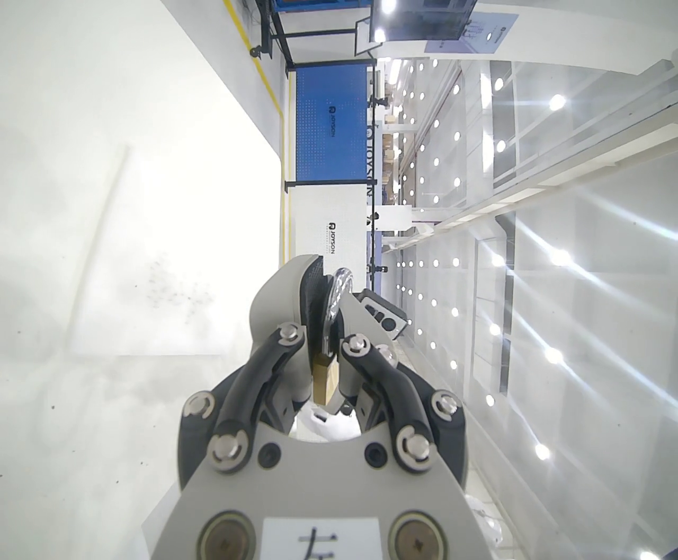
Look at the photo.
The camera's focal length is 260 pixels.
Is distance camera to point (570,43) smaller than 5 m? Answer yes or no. Yes.
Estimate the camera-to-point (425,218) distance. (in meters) Around 5.71 m.
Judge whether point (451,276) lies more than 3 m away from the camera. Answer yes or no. Yes.
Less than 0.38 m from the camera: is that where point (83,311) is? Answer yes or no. Yes.
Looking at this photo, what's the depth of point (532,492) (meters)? Around 3.74 m.
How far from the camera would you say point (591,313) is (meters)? Around 3.22 m.
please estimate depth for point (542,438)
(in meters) Around 3.79 m.
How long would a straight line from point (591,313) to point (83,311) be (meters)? Around 4.85 m.
